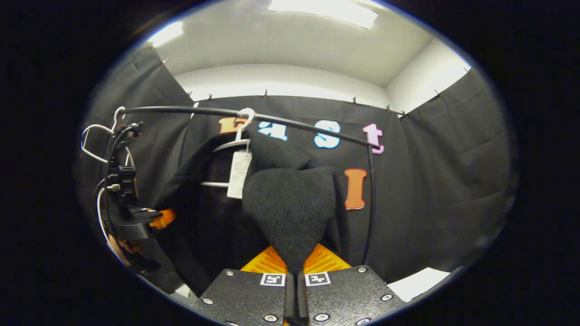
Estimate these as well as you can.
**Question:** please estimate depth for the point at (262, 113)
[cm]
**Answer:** 108.3 centimeters

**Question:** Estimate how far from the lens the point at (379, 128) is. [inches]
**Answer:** 40.0 inches

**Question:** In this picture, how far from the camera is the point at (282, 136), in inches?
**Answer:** 41.5 inches

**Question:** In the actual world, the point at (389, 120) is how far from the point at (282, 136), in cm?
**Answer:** 99.2 centimeters

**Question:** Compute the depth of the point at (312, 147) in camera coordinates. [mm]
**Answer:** 1012 millimeters

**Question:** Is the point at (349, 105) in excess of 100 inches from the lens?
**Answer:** no

